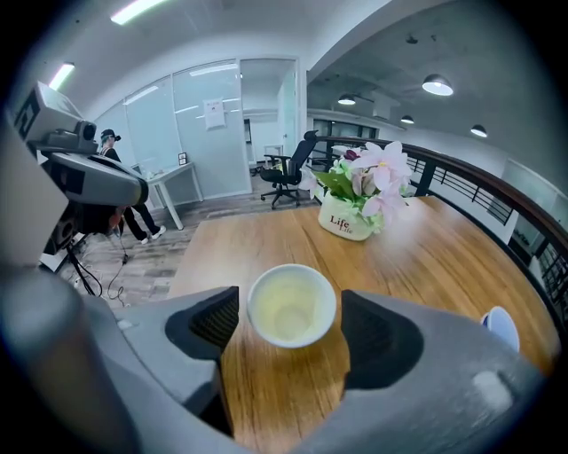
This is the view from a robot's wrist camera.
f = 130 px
Let me know the depth of the yellow cup at pixel [292, 306]. Give it in meters. Answer in a sentence.

The depth is 0.10 metres.

I want to know how far the spot at pixel [289, 305] is from the camera. Give it in meters. Tell me briefly.

0.10 metres from the camera.

i need the depth for the spot at pixel [376, 139]
Give it in meters. Tell me briefly.

0.87 metres.

Which is farther away in this picture, the spot at pixel [360, 112] or the spot at pixel [244, 183]? Answer in a sentence.

I'd go with the spot at pixel [360, 112].

